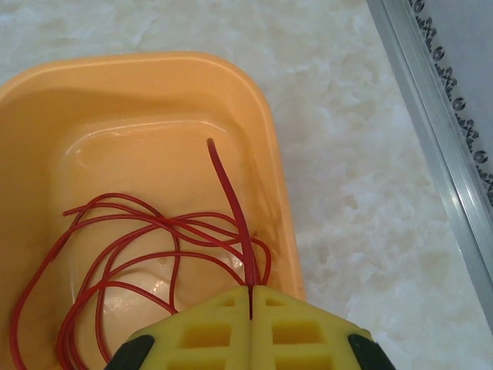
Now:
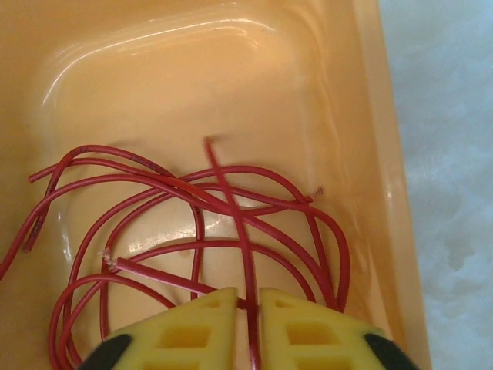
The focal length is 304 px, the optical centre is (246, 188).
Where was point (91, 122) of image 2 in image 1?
[97, 176]
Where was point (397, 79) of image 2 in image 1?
[287, 159]
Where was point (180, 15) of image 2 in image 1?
[166, 116]
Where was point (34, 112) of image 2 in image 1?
[54, 167]
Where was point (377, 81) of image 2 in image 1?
[275, 164]
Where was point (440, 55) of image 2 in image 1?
[307, 149]
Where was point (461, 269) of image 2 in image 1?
[326, 264]
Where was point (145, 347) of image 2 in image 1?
on the gripper
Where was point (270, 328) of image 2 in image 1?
on the gripper
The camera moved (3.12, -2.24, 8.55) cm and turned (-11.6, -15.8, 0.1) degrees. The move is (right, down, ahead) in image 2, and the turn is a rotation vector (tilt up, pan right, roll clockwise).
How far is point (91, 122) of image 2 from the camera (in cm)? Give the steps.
Match in image 1: (97, 176)
Lens distortion: small
With the camera's turn undone = (97, 176) rotated by (11.6, 15.8, -0.1) degrees = (188, 117)
Parallax in x = 188 - 91 = 97 px
Pixels from centre = 188 - 246 = -58 px
Depth = (focal length · move right - pixels from centre · move ahead) / parallax = (304 · 3.12 - (-58) · 8.55) / 97 = (948.48 - (-495.9)) / 97 = 1444.38 / 97 = 14.9 cm
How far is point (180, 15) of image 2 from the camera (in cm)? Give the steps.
Match in image 1: (166, 116)
Lens distortion: small
With the camera's turn undone = (166, 116) rotated by (11.6, 15.8, -0.1) degrees = (249, 50)
Parallax in x = 249 - 180 = 69 px
Pixels from centre = 249 - 246 = 3 px
Depth = (focal length · move right - pixels from centre · move ahead) / parallax = (304 · 3.12 - 3 · 8.55) / 69 = (948.48 - 25.65) / 69 = 922.83 / 69 = 13.4 cm
